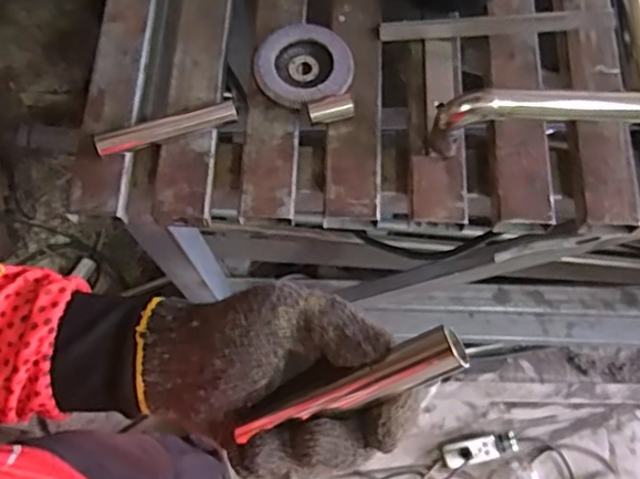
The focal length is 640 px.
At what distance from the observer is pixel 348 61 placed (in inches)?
23.27

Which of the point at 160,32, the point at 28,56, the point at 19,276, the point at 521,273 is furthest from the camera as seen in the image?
the point at 28,56

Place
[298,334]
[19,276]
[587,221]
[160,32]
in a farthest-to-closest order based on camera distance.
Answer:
[160,32] > [587,221] > [19,276] > [298,334]

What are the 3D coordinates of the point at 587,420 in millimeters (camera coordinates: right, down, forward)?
(531, 360, 1267)

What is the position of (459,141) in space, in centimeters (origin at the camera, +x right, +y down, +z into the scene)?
(12.3, -8.7, 56.2)

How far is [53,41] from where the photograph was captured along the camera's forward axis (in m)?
1.545

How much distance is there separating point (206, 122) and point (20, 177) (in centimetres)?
102.8

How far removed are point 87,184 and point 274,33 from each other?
0.727 feet

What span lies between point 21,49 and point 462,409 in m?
1.317

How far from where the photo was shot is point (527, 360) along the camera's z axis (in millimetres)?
1299

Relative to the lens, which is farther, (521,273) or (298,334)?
(521,273)

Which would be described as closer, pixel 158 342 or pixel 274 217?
pixel 158 342

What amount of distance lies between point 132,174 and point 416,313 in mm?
709

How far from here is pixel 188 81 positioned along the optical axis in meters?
0.595

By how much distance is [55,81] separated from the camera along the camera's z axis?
4.940 ft

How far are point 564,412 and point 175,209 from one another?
3.319 feet

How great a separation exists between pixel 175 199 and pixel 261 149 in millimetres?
88

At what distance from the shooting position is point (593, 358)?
4.247 ft

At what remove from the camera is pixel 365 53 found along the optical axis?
60.8cm

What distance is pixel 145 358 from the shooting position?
326 mm

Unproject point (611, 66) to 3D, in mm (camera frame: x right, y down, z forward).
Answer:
(274, -162, 598)

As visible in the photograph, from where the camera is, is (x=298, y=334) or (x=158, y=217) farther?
(x=158, y=217)

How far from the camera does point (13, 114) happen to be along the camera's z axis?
1.467 metres
